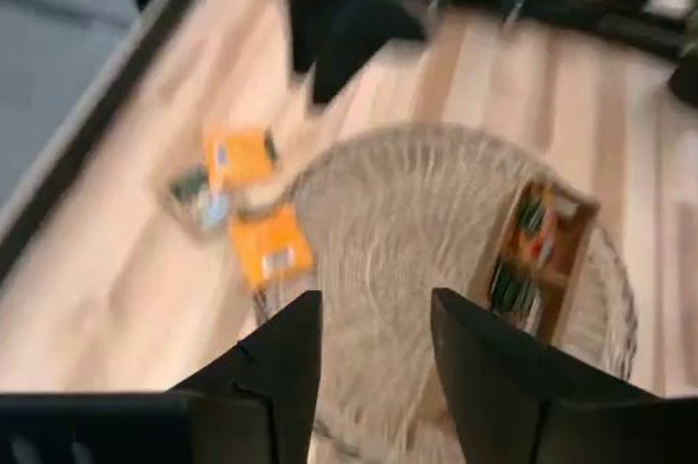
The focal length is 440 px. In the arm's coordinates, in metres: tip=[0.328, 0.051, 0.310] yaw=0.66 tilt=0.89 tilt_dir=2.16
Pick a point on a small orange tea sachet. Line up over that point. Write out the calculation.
Small orange tea sachet: at (269, 239)
Where the gripper would land: (325, 442)
Error right in the picture ≈ -0.060 m
Error up in the picture ≈ 0.186 m
Picture right, in the arm's axes = (cos(yaw), sin(yaw)) = (cos(0.66), sin(0.66)) = (0.790, 0.613)
Picture up, in the arm's axes = (-sin(yaw), cos(yaw)) = (-0.613, 0.790)
Move = error right · picture right + error up · picture up = -0.060 · (0.790, 0.613) + 0.186 · (-0.613, 0.790) = (-0.161, 0.110) m
Target = tip + move = (0.328, 0.051) + (-0.161, 0.110) = (0.167, 0.161) m
Distance to move = √((-0.161)² + 0.110²) = 0.195 m
Lined up before the move (within 0.02 m)? 0.195 ≥ 0.02, so no
